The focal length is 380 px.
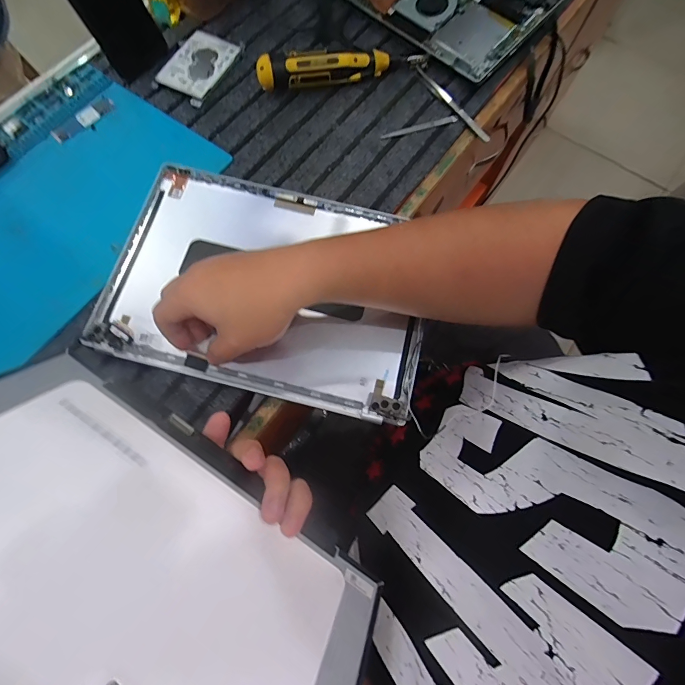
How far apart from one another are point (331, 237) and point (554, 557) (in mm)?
268

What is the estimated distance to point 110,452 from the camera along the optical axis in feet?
0.85

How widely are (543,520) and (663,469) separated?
8.0 centimetres

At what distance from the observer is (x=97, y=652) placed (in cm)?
18.3

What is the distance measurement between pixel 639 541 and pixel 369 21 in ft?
2.03

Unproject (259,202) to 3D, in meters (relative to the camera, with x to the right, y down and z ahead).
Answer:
(-0.093, -0.156, 0.419)

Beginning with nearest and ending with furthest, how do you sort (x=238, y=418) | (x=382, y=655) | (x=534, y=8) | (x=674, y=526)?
(x=674, y=526)
(x=382, y=655)
(x=238, y=418)
(x=534, y=8)

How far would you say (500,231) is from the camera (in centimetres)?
27.6

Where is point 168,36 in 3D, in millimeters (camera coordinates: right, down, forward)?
(-232, -408, 501)

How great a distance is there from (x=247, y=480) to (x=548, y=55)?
25.96 inches

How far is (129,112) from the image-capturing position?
45.0 cm

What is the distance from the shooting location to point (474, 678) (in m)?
0.22

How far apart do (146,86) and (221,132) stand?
0.12 meters

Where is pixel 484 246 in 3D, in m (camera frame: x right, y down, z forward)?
(0.105, -0.071, 0.277)

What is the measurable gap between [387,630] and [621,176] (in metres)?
1.79

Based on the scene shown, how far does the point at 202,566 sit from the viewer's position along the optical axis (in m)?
0.24

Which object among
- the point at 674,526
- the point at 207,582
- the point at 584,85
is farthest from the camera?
the point at 584,85

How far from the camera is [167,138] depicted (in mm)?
446

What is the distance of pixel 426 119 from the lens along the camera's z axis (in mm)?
459

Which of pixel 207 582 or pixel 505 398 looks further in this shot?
pixel 505 398

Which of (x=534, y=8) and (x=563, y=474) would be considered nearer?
(x=563, y=474)

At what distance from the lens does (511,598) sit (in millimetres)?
228

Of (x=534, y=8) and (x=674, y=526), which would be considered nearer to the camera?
(x=674, y=526)
